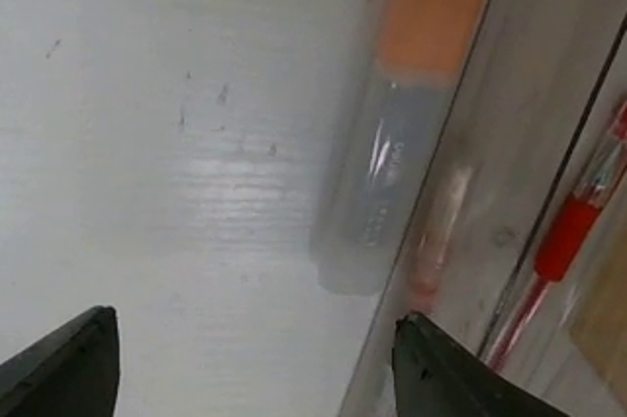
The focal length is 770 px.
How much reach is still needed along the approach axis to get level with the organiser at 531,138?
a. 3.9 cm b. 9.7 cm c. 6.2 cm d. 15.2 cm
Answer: b
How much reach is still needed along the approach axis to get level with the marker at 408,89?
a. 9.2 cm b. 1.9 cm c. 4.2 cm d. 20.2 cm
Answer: a
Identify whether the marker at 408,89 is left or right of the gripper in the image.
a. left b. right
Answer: b
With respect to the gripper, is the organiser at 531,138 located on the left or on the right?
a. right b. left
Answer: a
